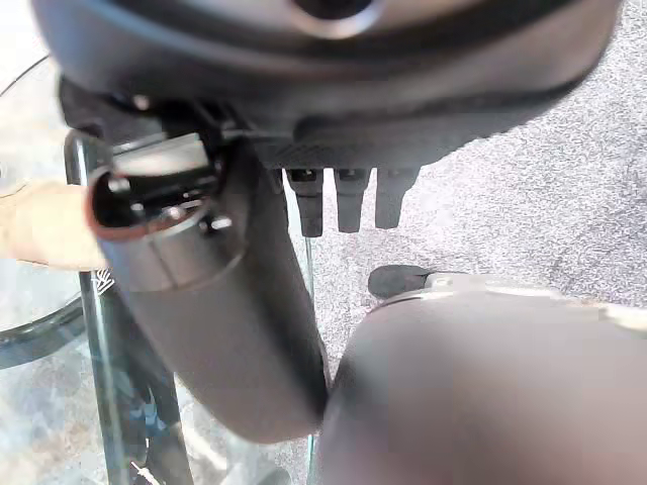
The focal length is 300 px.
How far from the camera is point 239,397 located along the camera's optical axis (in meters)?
0.088

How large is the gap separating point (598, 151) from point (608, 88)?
10.4 centimetres

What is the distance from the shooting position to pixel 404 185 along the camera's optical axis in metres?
0.128

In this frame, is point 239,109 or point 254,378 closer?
point 239,109

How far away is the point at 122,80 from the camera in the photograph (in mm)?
50

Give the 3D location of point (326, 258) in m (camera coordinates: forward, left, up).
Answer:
(0.679, -0.007, -0.015)

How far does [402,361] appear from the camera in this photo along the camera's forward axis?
12.0 centimetres

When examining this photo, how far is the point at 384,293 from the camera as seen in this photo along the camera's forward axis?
0.547 meters

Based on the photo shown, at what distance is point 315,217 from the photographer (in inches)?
5.60

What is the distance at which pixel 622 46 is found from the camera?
0.500 meters

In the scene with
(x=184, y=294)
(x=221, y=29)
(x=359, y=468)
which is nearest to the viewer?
(x=221, y=29)

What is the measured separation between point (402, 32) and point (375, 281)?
1.723ft

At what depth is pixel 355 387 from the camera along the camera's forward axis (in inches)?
4.38

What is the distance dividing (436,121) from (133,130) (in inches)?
2.16

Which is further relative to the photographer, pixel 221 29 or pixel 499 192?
pixel 499 192

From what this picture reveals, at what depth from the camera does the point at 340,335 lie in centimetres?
67.1

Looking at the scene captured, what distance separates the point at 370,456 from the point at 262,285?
67 millimetres

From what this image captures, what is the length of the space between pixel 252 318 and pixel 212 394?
0.031 m

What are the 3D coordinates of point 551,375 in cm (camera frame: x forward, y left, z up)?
(9.9, -7.4, -4.0)

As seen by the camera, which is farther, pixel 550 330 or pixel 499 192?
pixel 499 192

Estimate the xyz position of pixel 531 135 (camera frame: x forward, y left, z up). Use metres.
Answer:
(0.545, -0.369, 0.204)

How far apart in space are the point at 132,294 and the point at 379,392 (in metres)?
0.085

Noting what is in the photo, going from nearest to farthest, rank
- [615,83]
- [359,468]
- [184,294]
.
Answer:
[184,294], [359,468], [615,83]
